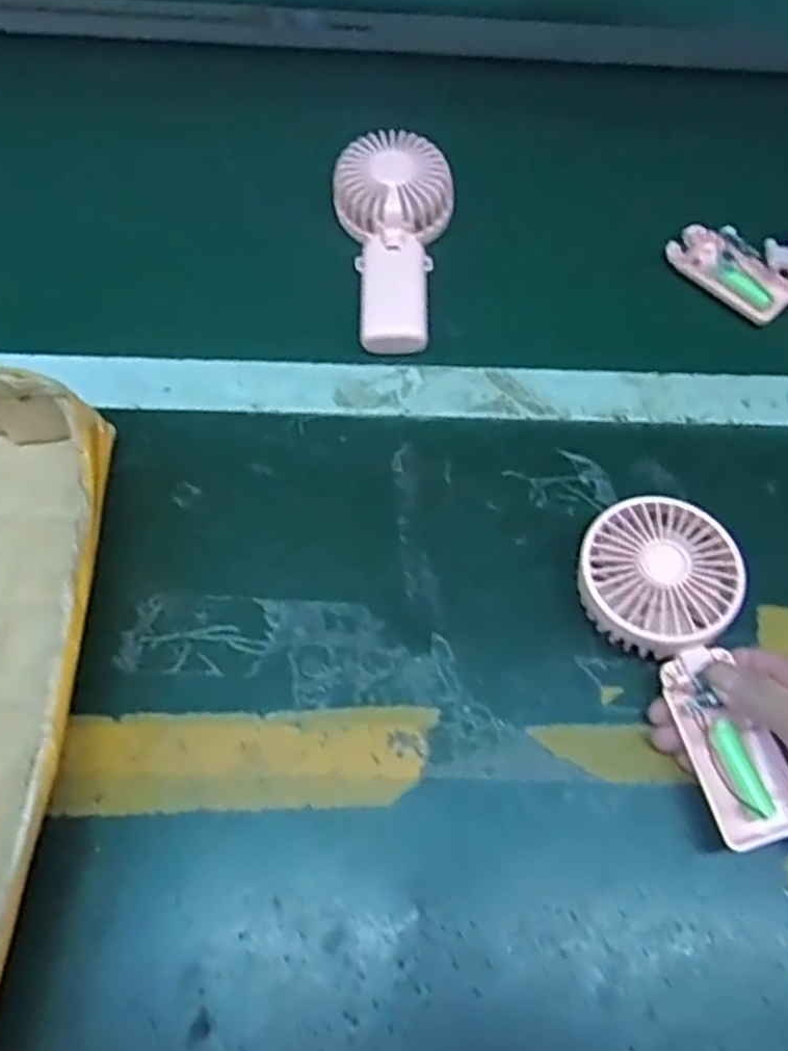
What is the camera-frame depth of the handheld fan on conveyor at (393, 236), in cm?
56.9
